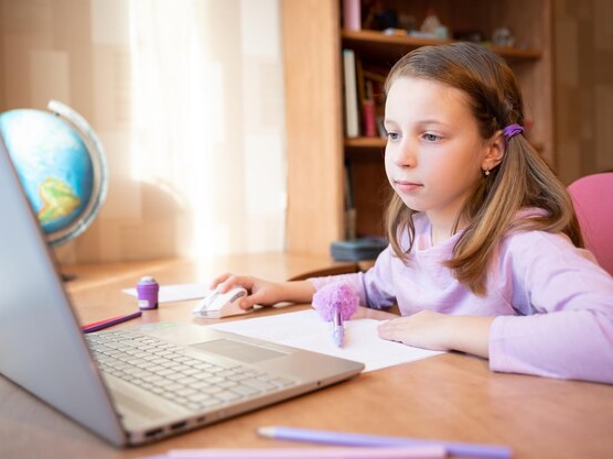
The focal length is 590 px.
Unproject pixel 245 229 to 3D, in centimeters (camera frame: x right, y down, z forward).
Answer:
(-21, 0, 206)

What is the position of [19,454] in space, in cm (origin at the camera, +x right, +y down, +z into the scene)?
(-22, 17, 45)

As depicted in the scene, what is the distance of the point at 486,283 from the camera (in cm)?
87

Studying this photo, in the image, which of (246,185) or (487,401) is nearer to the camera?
(487,401)

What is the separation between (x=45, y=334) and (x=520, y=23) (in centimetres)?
223

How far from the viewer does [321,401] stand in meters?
0.55

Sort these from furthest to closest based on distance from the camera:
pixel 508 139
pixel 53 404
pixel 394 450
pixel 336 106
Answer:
pixel 336 106
pixel 508 139
pixel 53 404
pixel 394 450

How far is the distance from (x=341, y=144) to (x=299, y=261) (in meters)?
0.38

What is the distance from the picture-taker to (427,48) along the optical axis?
0.98 meters

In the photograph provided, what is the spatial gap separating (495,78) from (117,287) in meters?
0.92

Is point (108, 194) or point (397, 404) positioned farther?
point (108, 194)

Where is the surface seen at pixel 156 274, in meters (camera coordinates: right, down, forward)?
(-0.40, 0.12, 1.57)

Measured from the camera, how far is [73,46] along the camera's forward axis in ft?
5.86

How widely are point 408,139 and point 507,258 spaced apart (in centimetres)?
23

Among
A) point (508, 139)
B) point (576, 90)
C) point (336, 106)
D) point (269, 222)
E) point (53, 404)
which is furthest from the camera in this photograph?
point (576, 90)

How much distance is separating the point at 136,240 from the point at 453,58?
1.29 m

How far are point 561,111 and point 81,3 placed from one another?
2.05 meters

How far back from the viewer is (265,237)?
2095 mm

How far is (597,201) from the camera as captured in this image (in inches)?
40.3

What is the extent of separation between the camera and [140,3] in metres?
1.87

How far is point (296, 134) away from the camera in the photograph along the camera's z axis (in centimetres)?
201

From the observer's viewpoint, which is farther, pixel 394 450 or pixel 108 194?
pixel 108 194

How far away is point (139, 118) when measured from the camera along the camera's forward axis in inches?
74.2
